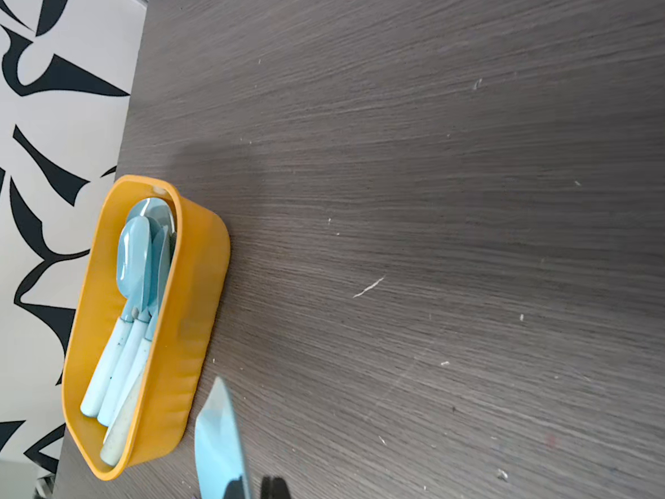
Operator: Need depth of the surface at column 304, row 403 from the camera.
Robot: 0.26 meters
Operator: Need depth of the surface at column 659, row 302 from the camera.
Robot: 0.18 meters
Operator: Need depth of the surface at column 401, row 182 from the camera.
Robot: 0.26 meters
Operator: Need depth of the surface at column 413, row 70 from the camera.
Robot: 0.27 meters
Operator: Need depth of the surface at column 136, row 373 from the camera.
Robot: 0.32 meters
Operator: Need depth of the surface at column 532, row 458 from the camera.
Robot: 0.19 meters
